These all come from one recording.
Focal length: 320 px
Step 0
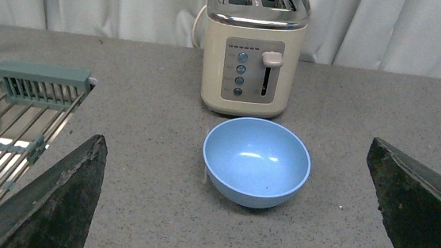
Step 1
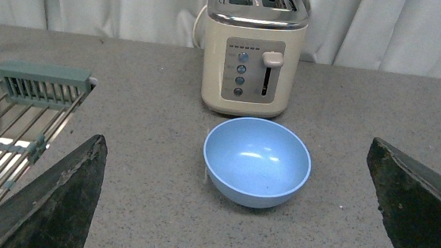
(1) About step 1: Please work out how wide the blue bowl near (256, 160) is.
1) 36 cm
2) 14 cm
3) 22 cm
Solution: 2
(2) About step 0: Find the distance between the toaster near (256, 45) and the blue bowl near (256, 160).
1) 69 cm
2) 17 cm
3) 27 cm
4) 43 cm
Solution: 2
